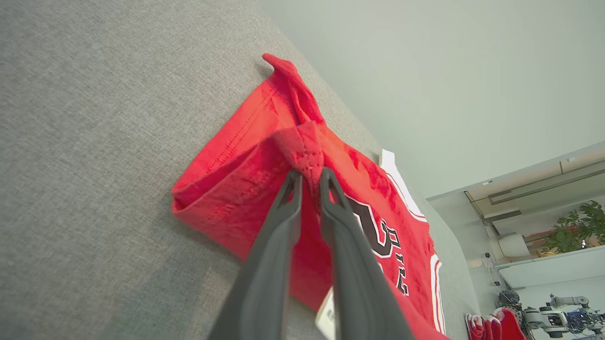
- camera-to-plain pale wall seen at <425, 70> distance: 0.605 metres.
- camera-to-point at <209, 80> distance: 0.191 metres.
- camera-to-point at <269, 123> distance: 0.215 metres.
- camera-to-white ledge seen at <553, 266> distance: 2.221 metres.
- camera-to-point at <501, 158> distance: 0.731 metres.
